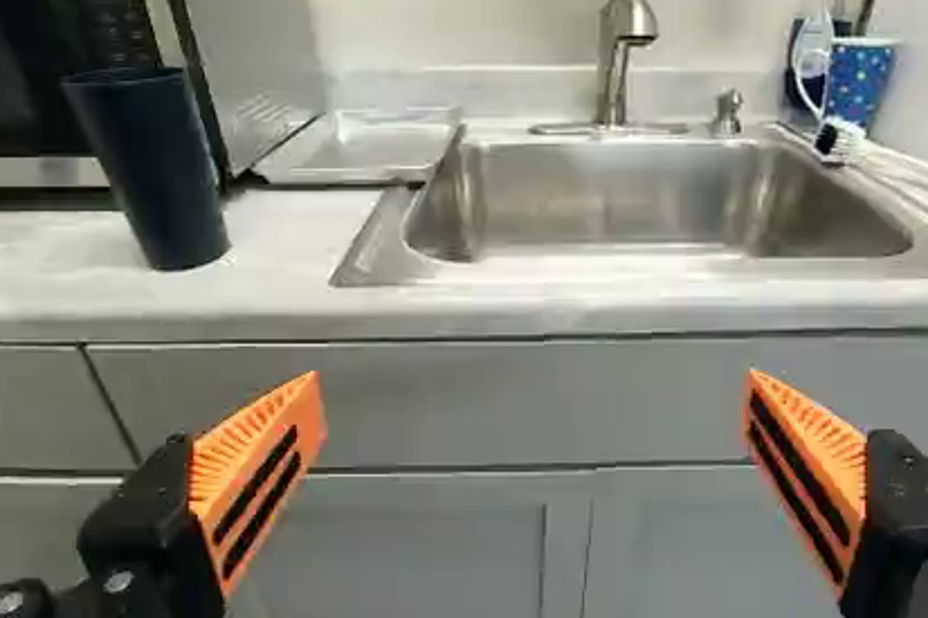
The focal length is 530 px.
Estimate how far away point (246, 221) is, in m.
0.540
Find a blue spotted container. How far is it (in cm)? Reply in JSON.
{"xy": [863, 59], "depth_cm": 72.1}
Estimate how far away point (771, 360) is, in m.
0.444
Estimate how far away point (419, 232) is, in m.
0.555
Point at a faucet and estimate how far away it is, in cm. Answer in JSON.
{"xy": [625, 19], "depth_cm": 61.1}
